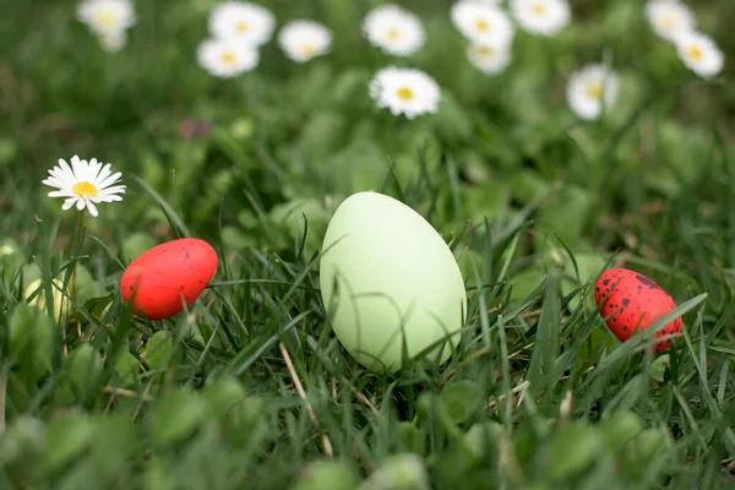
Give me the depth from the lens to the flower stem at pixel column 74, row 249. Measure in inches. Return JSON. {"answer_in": 15.2}
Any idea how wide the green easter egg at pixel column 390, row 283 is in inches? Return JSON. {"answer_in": 1.6}
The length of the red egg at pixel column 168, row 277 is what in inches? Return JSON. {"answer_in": 1.2}
